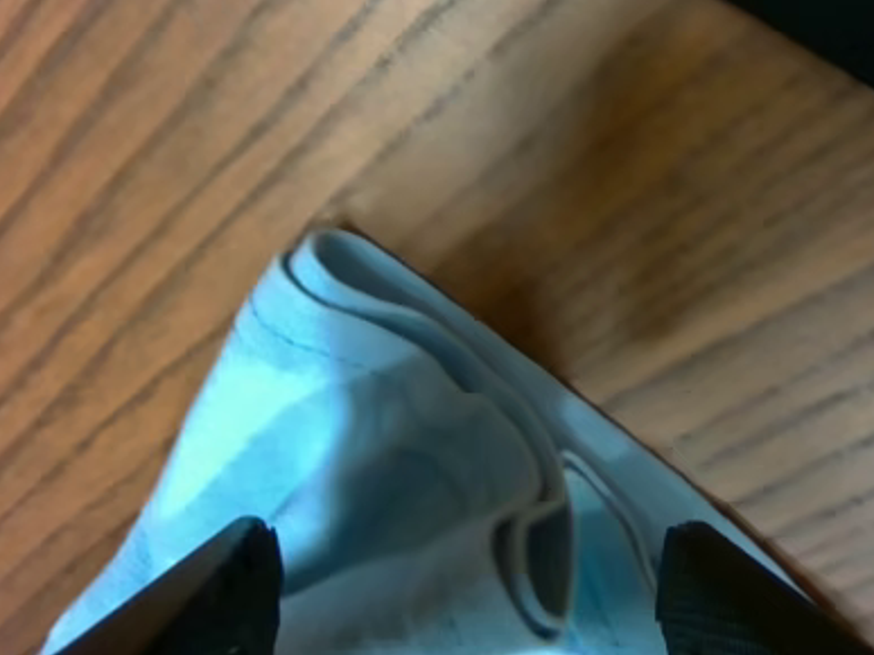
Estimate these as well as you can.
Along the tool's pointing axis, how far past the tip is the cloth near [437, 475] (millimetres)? Estimated 18 mm.
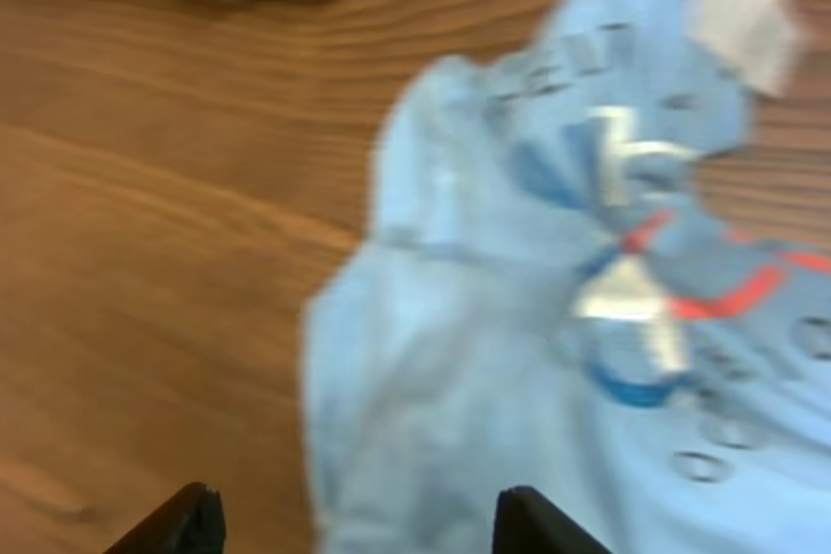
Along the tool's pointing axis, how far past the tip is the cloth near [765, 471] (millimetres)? Estimated 82 mm.
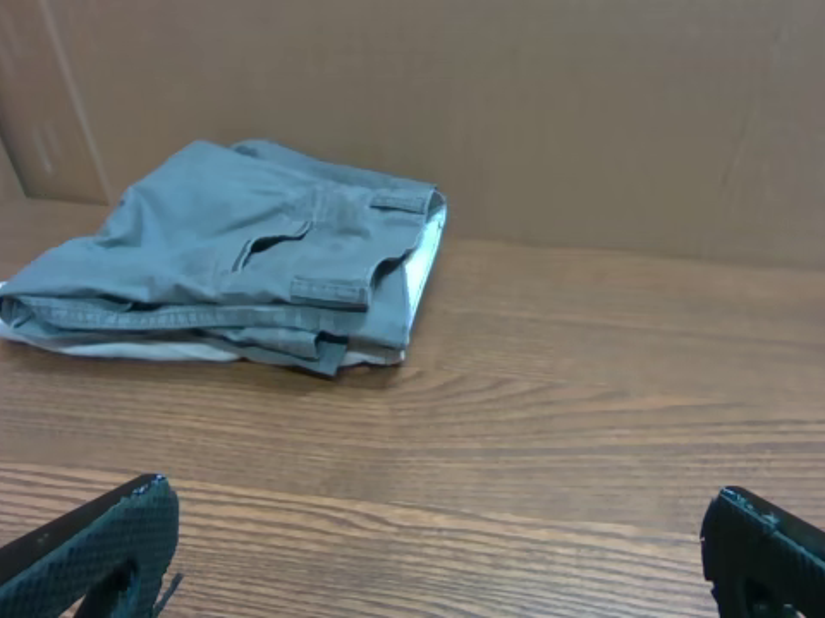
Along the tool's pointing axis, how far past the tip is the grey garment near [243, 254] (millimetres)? Estimated 285 mm.
